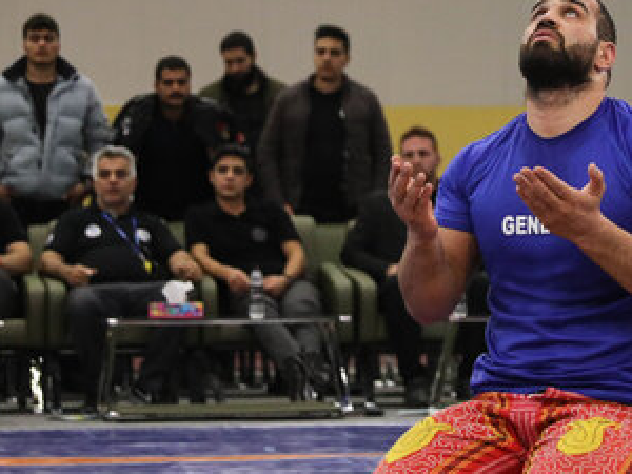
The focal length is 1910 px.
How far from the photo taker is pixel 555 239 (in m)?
3.91

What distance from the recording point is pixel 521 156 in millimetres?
4023

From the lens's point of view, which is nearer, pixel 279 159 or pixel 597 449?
pixel 597 449

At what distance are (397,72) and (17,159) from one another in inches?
201

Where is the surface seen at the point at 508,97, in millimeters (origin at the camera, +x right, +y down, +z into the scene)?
(1468, -1059, 14518)

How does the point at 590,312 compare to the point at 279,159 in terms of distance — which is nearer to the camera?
the point at 590,312

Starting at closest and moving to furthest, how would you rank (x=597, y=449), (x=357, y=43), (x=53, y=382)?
(x=597, y=449) → (x=53, y=382) → (x=357, y=43)

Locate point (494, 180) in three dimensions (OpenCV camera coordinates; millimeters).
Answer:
(377, -121, 4040)

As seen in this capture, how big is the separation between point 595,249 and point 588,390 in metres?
0.40

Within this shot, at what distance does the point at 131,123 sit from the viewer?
1014 cm

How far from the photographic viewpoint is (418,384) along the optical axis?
9242mm

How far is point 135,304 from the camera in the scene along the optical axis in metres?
9.07

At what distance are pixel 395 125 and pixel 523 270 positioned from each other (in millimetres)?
10404

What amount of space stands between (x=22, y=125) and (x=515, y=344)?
20.4 feet

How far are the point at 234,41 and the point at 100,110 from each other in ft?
3.13

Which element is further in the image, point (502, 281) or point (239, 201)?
point (239, 201)

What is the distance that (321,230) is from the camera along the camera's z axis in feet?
33.1

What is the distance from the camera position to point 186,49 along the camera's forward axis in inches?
558

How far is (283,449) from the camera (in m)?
6.77

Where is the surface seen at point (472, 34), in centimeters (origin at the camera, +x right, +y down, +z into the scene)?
(120, -155, 1460)

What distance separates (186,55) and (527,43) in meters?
10.4

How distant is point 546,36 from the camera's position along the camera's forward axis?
3.90 meters

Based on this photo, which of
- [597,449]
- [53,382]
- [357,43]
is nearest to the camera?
[597,449]
